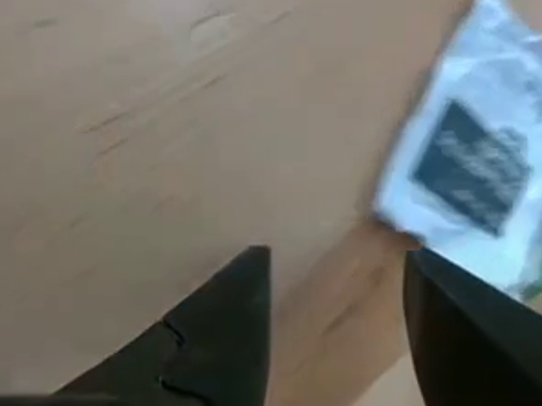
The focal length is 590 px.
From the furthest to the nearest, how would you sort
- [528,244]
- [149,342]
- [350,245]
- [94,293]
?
[528,244]
[350,245]
[94,293]
[149,342]

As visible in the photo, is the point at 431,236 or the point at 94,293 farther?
the point at 431,236

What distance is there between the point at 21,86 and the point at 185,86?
0.077ft

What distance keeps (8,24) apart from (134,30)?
0.017 meters

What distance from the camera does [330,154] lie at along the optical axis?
0.359 feet

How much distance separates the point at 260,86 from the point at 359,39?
0.022m

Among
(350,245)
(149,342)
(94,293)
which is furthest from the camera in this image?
(350,245)

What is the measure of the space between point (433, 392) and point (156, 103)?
59 mm

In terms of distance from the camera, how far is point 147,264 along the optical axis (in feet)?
0.313

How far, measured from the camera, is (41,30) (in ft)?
0.253

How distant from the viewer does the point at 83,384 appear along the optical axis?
61mm

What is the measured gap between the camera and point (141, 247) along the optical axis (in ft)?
0.309

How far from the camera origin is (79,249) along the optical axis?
0.291 ft

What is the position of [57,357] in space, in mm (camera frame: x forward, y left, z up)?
(92, 32, -23)

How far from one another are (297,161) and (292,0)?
0.028 metres

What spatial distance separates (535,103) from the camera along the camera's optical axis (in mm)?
137

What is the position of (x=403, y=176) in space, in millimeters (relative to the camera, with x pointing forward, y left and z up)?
(120, -27, 5)

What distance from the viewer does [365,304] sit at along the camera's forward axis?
0.126 m

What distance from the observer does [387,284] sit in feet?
0.420

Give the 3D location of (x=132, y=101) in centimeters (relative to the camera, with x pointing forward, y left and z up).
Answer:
(8.7, 2.0, 1.5)

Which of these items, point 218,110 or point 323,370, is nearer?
point 218,110

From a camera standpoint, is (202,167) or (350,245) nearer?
(202,167)
